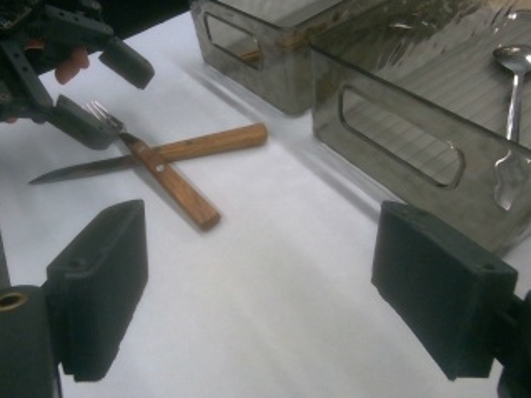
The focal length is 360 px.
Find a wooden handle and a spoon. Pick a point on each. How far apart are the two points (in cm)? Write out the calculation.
Wooden handle: pixel (248, 135), depth: about 28.0 cm
Spoon: pixel (523, 59), depth: about 28.7 cm
Difference in the image plane: about 22.9 cm
Depth difference = 28.7 - 28.0 = 0.7 cm
Distance = sqrt(difference in the image plane^2 + depth difference^2) = sqrt(22.9^2 + 0.7^2) = 22.9 cm
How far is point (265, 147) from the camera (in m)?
0.287
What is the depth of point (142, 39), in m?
0.454
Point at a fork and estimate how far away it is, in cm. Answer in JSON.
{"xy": [197, 207], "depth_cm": 24.5}
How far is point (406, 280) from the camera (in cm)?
8.7
